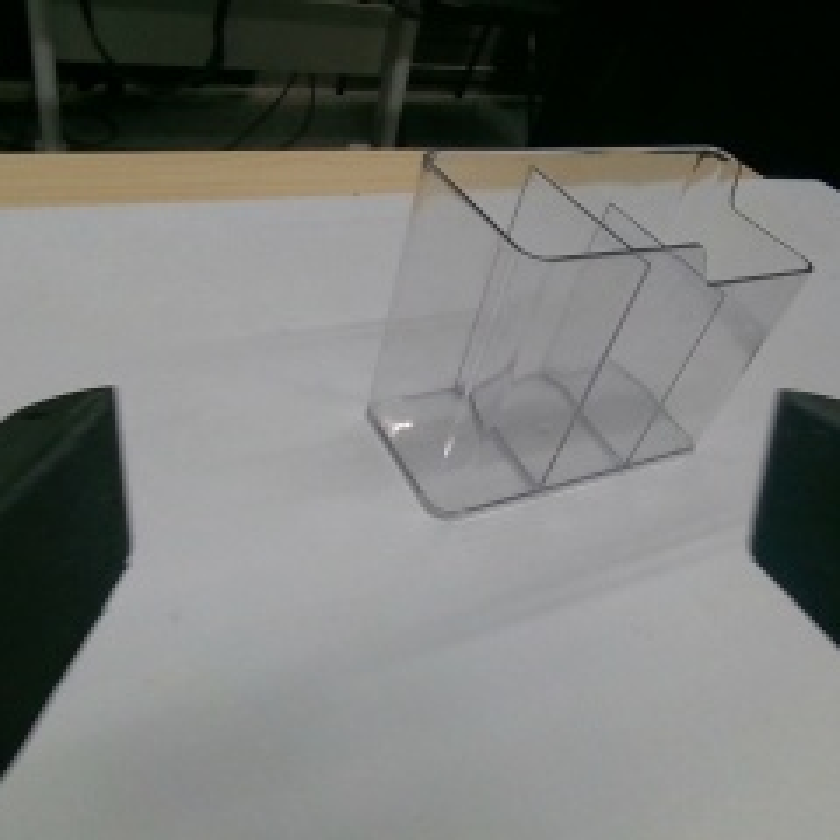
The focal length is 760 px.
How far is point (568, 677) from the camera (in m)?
0.221
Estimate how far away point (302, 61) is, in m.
1.574
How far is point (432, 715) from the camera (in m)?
0.204
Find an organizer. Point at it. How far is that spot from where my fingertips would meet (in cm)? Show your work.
Where the fingertips would meet: at (460, 434), depth ≈ 11.2 cm
Organizer: at (579, 330), depth ≈ 21.3 cm
Forward = object depth - fingertip depth = 21.3 - 11.2 = 10.1 cm
Right of the fingertips ≈ 4.3 cm
Down from the fingertips ≈ -2.7 cm
Total distance = √(forward² + right² + down²) = √(10.1² + 4.3² + (-2.7)²) = 11.3 cm
